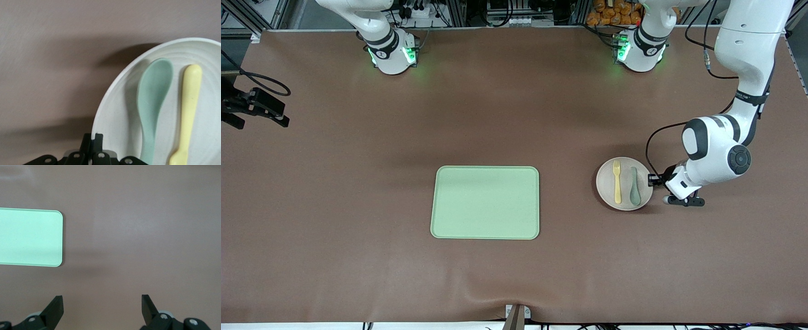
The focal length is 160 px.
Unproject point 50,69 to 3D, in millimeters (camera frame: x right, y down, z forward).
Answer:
(-59, -12, 159)

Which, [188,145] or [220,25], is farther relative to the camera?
[188,145]

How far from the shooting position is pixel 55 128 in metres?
0.173

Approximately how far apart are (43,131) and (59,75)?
2.52 inches

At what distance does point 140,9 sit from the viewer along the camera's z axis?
0.546 feet

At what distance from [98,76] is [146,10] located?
8.2 centimetres

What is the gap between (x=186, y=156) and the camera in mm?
211

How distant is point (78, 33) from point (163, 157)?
179mm

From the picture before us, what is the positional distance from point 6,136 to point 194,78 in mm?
215

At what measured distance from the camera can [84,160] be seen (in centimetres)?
11.4

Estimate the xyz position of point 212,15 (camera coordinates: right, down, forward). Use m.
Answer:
(0.111, -0.074, 0.185)

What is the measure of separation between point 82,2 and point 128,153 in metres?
0.163

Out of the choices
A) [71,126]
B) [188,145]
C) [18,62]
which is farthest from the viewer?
[188,145]

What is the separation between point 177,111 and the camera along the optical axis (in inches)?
8.10

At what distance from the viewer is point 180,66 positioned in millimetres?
187

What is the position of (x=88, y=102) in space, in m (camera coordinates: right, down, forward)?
(-0.024, 0.022, 0.175)

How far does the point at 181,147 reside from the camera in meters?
0.209

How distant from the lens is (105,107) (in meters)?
0.166

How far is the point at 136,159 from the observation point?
0.112 metres

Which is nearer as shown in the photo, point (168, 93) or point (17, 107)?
point (17, 107)

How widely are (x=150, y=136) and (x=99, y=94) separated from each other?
7.4cm

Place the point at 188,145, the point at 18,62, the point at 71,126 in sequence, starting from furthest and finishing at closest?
the point at 188,145, the point at 71,126, the point at 18,62
